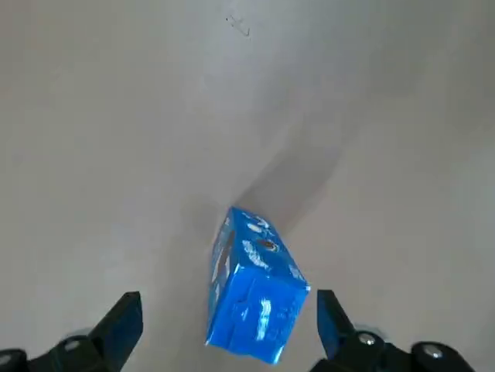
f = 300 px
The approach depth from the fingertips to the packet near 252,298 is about 0.036 m.
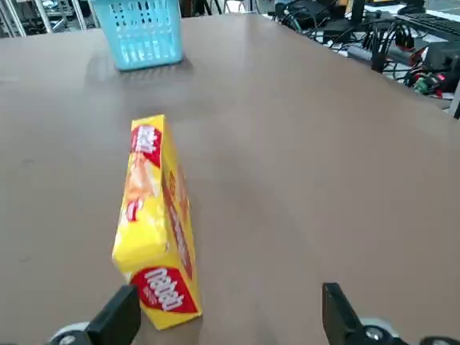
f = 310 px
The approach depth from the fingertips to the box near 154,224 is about 0.052 m.
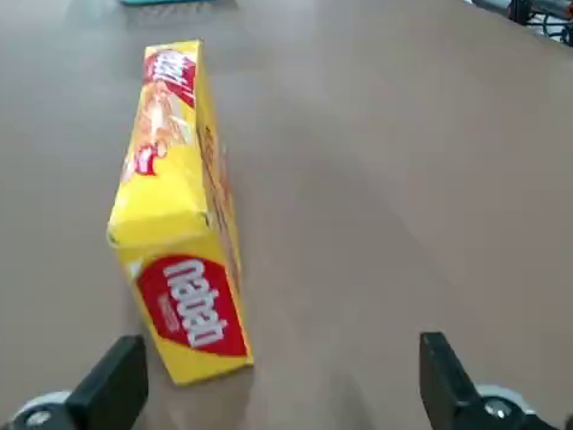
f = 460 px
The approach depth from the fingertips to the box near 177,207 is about 0.010 m.
